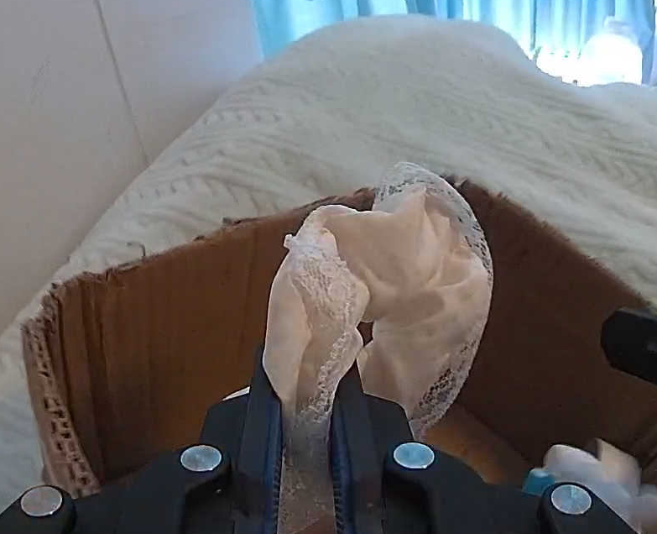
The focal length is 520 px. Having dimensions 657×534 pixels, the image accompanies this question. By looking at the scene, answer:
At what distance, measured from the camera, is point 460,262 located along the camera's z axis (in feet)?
0.451

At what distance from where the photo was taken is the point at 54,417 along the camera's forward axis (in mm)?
132

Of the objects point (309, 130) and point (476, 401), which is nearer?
point (476, 401)

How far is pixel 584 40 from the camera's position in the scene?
6.464 feet

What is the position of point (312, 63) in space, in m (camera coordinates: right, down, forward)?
(-0.018, -0.248, 0.597)

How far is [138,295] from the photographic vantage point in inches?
7.63

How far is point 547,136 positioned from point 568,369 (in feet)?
1.089

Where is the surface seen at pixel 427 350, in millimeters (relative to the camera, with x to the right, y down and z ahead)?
(26, 22, 133)

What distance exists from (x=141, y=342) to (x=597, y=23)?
238.1 cm

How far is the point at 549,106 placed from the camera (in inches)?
21.82

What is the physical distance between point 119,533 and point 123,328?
0.145 meters

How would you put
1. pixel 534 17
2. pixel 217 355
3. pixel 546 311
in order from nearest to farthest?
pixel 217 355, pixel 546 311, pixel 534 17

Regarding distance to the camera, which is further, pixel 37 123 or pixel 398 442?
pixel 37 123

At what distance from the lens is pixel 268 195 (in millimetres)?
457

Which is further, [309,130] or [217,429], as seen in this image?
[309,130]

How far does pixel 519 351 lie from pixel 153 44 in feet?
1.774

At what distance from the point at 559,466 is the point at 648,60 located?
2.262 meters

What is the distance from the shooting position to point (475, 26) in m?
0.672

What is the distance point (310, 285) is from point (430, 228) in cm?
4.2

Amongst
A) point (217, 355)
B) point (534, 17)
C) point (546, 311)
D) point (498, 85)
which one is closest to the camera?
point (217, 355)

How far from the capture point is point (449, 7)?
2.139 metres

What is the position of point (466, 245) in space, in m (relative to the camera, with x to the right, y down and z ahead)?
(0.038, -0.006, 0.140)

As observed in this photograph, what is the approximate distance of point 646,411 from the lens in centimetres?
25.2
